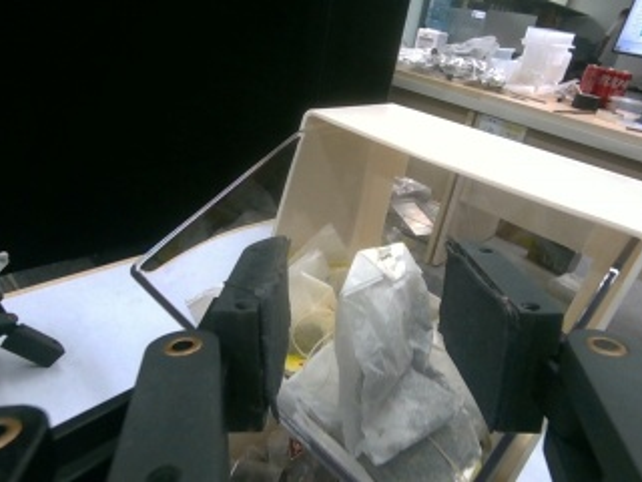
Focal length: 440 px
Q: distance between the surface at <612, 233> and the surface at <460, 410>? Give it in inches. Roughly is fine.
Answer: 3
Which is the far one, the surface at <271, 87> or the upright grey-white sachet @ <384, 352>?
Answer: surface at <271, 87>
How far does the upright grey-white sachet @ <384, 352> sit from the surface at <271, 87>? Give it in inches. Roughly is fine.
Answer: 39
